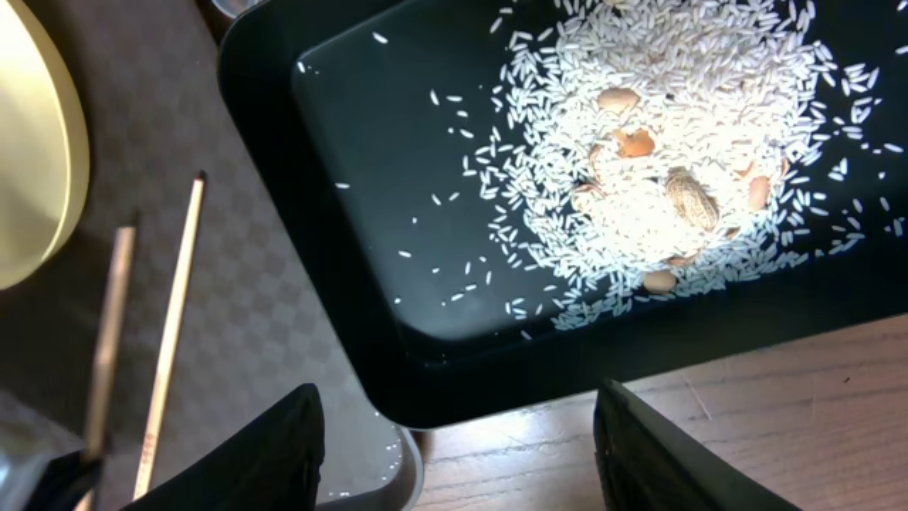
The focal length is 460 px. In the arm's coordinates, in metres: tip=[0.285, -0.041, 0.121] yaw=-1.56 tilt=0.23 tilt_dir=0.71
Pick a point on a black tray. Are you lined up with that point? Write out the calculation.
Black tray: pixel (355, 304)
Going straight down, the gripper lands at: (492, 258)
Error right in the picture: about -0.062 m
Error up in the picture: about -0.020 m
Picture right, in the arm's axes = (cos(yaw), sin(yaw)) = (cos(-1.56), sin(-1.56)) = (0.011, -1.000)
Picture up, in the arm's axes = (-sin(yaw), cos(yaw)) = (1.000, 0.011)
Move = error right * picture right + error up * picture up = -0.062 * (0.011, -1.000) + (-0.020) * (1.000, 0.011) = (-0.021, 0.062) m
Goal = tip + move = (0.285, -0.041) + (-0.021, 0.062) = (0.264, 0.021) m
Length of the move = sqrt((-0.021)^2 + 0.062^2) = 0.065 m
Lined up (within 0.02 m)? 0.065 >= 0.02, so no
